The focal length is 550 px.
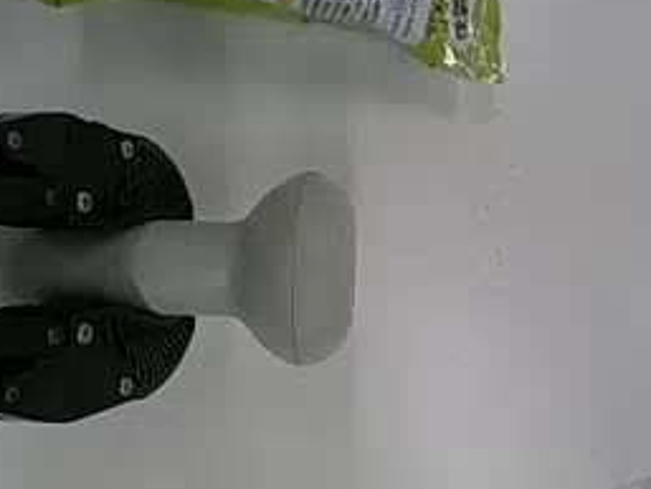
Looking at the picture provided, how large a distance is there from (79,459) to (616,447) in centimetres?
35.9

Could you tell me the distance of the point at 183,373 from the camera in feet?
0.892

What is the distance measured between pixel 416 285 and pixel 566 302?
0.402 ft

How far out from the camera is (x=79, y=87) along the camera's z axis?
0.839ft

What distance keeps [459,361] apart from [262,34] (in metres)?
0.218

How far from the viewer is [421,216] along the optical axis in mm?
324

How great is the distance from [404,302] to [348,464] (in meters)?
0.097

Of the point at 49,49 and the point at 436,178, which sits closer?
the point at 49,49

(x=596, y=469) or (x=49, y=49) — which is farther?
(x=596, y=469)

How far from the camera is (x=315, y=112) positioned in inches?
11.76

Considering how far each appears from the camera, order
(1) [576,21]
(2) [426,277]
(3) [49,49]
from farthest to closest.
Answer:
(1) [576,21], (2) [426,277], (3) [49,49]

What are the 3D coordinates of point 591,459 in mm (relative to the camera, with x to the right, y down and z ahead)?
(193, 156, 379)

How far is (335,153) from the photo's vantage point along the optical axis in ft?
0.994

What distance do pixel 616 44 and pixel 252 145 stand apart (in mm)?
284

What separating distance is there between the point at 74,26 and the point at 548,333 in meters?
0.324

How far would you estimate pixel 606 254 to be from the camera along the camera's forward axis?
1.257 feet

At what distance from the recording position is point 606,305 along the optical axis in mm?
384

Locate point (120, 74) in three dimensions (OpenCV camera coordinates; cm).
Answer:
(-9.3, -7.8, 26.2)

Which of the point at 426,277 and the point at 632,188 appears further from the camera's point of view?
the point at 632,188

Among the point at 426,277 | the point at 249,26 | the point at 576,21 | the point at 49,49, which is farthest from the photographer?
the point at 576,21

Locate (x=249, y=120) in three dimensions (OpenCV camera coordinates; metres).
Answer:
(-0.038, -0.063, 0.285)

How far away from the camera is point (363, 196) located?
30.9 centimetres

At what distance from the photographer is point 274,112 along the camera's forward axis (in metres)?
0.290
